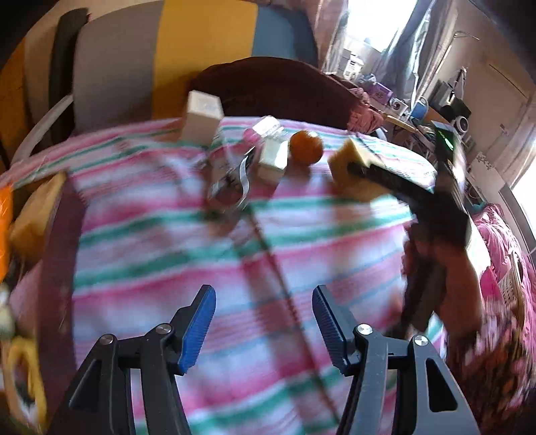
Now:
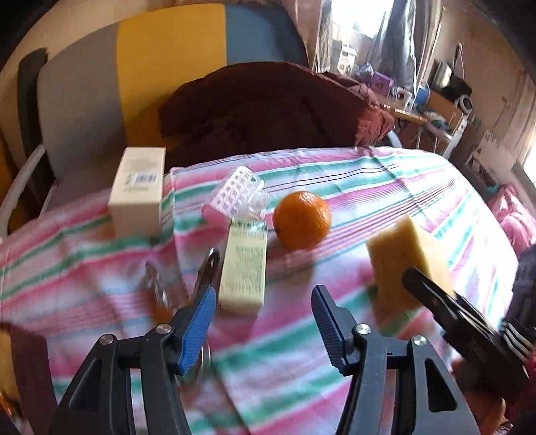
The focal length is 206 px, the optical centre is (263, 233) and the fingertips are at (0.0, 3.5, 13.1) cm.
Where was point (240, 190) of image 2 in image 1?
[268, 128]
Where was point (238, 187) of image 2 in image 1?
[266, 126]
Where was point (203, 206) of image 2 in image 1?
[244, 132]
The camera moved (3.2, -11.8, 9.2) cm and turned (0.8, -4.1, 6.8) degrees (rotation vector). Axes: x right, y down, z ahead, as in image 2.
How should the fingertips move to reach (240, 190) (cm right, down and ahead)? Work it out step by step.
Match in image 1: (268, 128)
Lens distortion: too large to triangulate
Estimated depth ~ 19.3 cm
Right of the camera = (x - centre x) * depth / focal length = (240 - 263) * 19.3 / 206 = -2.2 cm
Down from the camera = (y - centre y) * depth / focal length = (190 - 233) * 19.3 / 206 = -4.0 cm
From the fingertips = (right, down, depth) - fingertips = (-2.2, -4.0, 19.3) - (0.0, 3.5, 13.1) = (-2.2, -7.5, 6.2) cm
Between the fingers? no
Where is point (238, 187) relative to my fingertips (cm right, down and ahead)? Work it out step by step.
Match in image 1: (266, 126)
Lens distortion: too large to triangulate
Estimated depth ~ 19.6 cm
Right of the camera = (x - centre x) * depth / focal length = (238 - 263) * 19.6 / 206 = -2.4 cm
Down from the camera = (y - centre y) * depth / focal length = (187 - 233) * 19.6 / 206 = -4.4 cm
From the fingertips = (right, down, depth) - fingertips = (-2.4, -4.4, 19.6) - (0.0, 3.5, 13.1) = (-2.4, -7.9, 6.5) cm
Between the fingers? no
